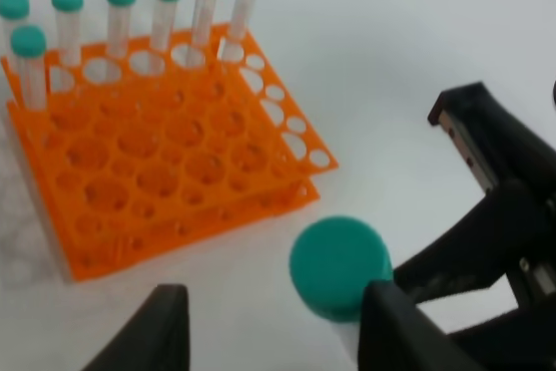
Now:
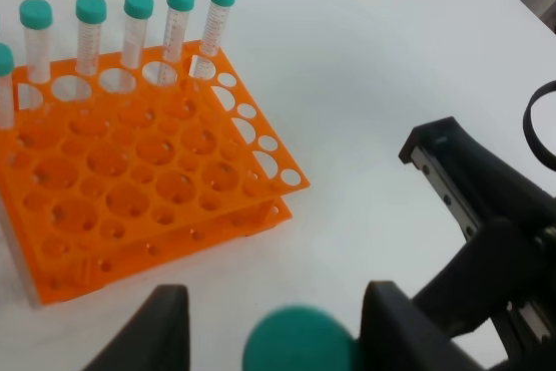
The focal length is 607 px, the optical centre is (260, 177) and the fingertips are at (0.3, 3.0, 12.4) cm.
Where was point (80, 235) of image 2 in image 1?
[112, 214]
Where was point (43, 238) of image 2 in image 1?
[75, 216]
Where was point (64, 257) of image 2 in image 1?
[96, 235]
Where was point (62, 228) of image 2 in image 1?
[94, 207]
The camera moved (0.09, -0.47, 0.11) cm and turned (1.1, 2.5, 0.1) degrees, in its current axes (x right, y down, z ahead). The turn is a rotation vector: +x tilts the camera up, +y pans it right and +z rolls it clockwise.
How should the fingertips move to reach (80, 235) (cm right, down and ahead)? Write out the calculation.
Match in image 1: (112, 214)
Lens distortion: small
Without the rotation = (112, 214) rotated by (-1.1, -2.5, -0.1) degrees = (83, 227)
Parallax in y = 227 − 235 = -8 px, too small to triangulate
Estimated depth ≈ 36.7 cm
Right of the camera = (x − centre x) × depth ÷ focal length = (80 − 260) × 36.7 ÷ 607 = -10.9 cm
Down from the camera = (y − centre y) × depth ÷ focal length = (235 − 177) × 36.7 ÷ 607 = 3.5 cm
Offset = (right, down, depth) − fingertips = (-10.9, 3.5, 36.7) − (0.3, 3.0, 12.4) = (-11.2, 0.5, 24.3) cm
Between the fingers? no
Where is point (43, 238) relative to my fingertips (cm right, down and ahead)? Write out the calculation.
Match in image 1: (75, 216)
Lens distortion: small
Without the rotation = (75, 216) rotated by (-1.1, -2.5, -0.1) degrees = (45, 229)
Parallax in y = 229 − 238 = -9 px, too small to triangulate
Estimated depth ≈ 35.7 cm
Right of the camera ≈ -12.6 cm
Down from the camera ≈ 3.6 cm
Offset = (right, down, depth) − fingertips = (-12.6, 3.6, 35.7) − (0.3, 3.0, 12.4) = (-12.9, 0.6, 23.3) cm
Between the fingers? no
